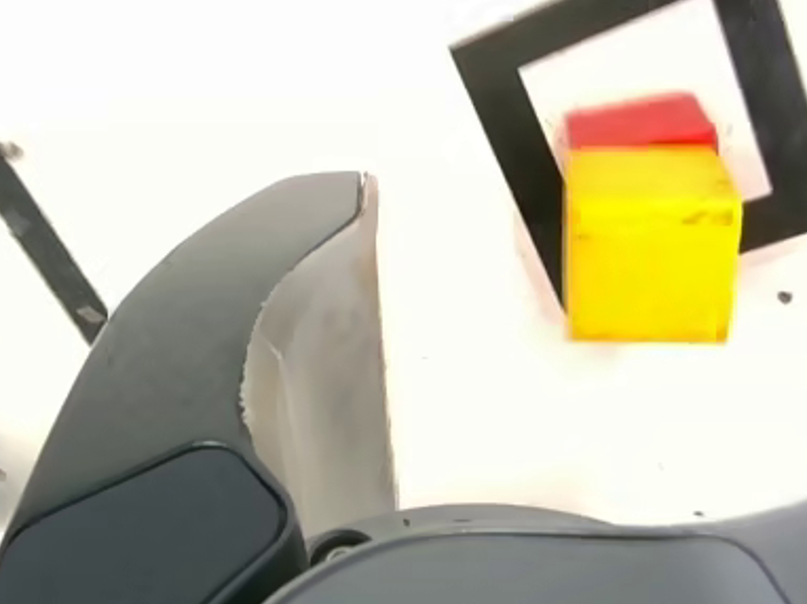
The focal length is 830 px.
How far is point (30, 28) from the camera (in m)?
0.29
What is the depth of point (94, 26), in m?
0.29
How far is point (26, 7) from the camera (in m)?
0.29
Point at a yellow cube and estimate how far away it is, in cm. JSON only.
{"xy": [653, 214], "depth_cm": 19.8}
